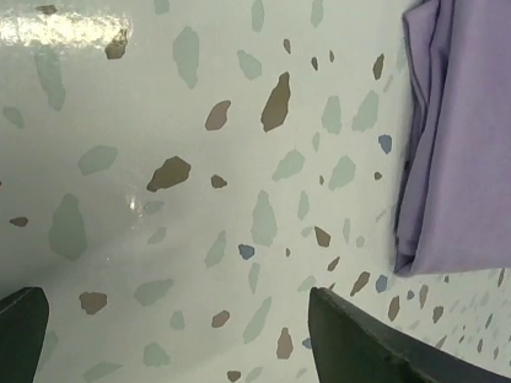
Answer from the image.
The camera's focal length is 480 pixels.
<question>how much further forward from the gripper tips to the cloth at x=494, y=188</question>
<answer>Looking down the gripper's axis, the fingertips are behind the cloth at x=494, y=188 by 0.119m.</answer>
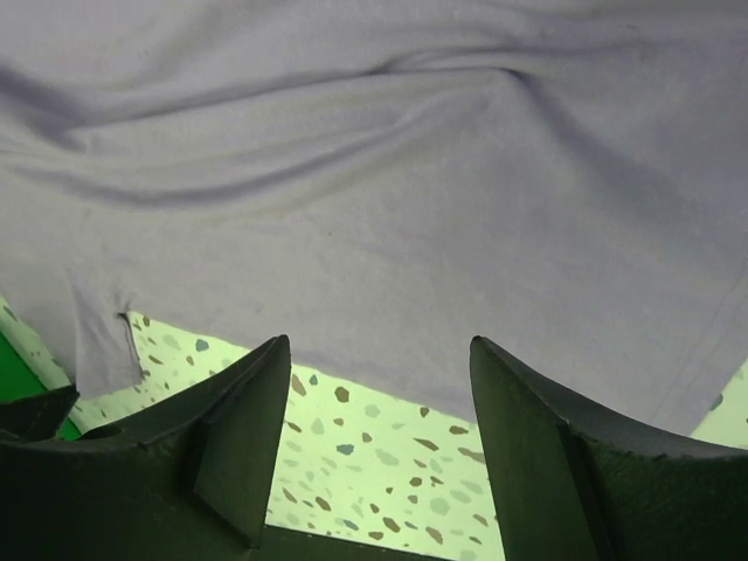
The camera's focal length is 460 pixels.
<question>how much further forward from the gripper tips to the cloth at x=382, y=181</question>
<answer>Looking down the gripper's axis, the fingertips are behind the cloth at x=382, y=181 by 0.112m.</answer>
